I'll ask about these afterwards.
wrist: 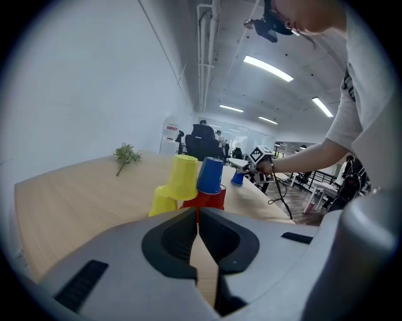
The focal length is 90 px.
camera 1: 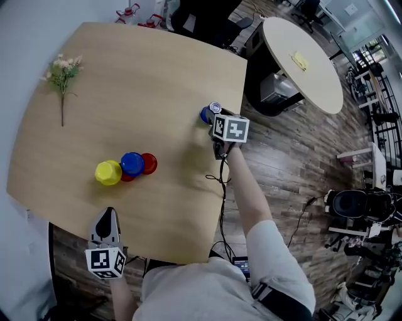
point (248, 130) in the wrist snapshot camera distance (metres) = 4.87
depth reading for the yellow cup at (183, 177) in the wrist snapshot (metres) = 0.16
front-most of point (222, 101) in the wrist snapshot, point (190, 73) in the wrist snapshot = point (190, 73) in the wrist snapshot
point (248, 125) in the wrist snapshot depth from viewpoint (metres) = 4.78
